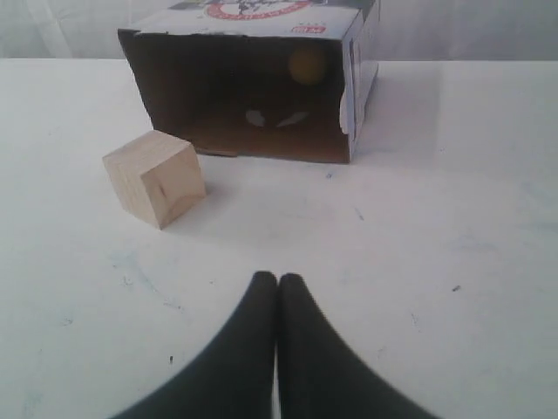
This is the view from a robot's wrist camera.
Relative to the end effector, the pale wooden cube falls on the left.
The camera is separated from the pale wooden cube by 0.38 metres.
